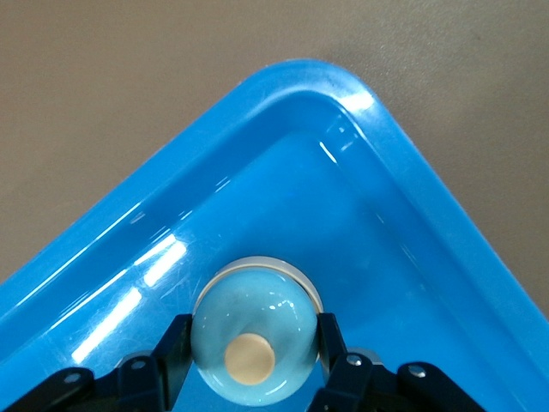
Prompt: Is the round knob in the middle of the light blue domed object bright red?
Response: No, the round knob is cream or beige.

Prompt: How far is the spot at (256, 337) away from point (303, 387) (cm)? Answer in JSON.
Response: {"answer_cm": 6.5}

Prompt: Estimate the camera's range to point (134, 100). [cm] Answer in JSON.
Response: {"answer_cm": 16.8}

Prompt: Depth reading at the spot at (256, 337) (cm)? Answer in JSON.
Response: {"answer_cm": 12.3}

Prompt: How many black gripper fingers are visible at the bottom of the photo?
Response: Two fingers

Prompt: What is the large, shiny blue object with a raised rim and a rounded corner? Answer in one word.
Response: Tray

